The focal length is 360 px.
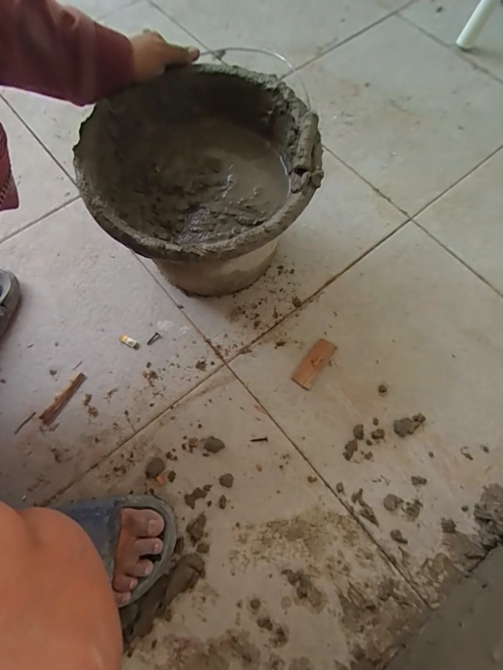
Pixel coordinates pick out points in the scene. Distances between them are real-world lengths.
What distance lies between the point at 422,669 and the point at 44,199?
2.685 ft

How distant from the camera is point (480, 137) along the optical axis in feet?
2.13

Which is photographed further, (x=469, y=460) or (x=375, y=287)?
(x=375, y=287)

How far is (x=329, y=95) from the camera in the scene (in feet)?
2.38

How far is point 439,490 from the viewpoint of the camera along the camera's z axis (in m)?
0.46

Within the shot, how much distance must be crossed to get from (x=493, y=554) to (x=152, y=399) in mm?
472

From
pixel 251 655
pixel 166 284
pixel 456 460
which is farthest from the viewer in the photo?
pixel 166 284

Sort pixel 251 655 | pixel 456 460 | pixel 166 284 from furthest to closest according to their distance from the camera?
1. pixel 166 284
2. pixel 456 460
3. pixel 251 655

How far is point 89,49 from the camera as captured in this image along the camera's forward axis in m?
0.38

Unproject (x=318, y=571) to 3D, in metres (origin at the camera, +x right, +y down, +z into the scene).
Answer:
(0.081, 0.288, 0.434)

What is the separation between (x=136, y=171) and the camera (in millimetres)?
473

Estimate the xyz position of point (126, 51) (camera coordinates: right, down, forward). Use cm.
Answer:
(-14.4, -32.6, 41.0)

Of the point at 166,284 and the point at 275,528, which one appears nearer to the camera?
the point at 275,528

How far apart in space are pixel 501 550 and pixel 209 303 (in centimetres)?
49.8

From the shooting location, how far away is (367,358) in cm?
52.5

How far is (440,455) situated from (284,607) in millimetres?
273

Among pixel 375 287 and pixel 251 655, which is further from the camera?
pixel 375 287

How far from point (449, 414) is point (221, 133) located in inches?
19.85

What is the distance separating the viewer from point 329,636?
0.41 metres

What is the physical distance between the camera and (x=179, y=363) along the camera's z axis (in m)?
0.52

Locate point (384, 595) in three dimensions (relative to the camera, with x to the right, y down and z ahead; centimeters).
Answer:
(15.9, 31.0, 42.5)

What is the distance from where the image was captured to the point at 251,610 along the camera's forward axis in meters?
0.42

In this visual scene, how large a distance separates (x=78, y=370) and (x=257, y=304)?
0.28 m
